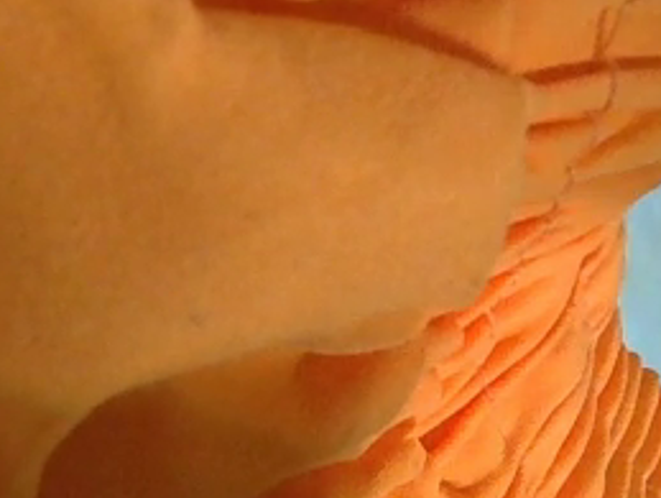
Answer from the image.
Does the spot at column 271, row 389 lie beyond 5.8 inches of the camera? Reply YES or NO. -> NO.
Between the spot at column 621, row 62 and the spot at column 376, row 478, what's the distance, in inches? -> Roughly 1.8 inches.
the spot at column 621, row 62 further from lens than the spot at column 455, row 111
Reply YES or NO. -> YES.
